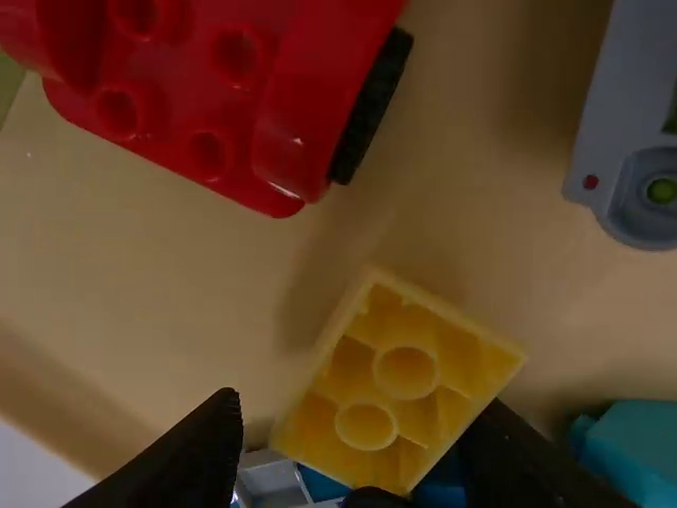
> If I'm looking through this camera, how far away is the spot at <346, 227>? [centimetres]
Roughly 9.5 centimetres from the viewpoint.
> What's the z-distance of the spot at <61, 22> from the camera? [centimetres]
Looks like 6.1 centimetres.
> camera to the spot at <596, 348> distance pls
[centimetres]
9.7 centimetres.
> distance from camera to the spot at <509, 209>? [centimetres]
It's 8.8 centimetres away.
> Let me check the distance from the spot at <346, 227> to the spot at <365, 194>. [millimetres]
Somewhere around 9 millimetres.
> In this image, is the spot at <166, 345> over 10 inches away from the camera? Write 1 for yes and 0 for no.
0
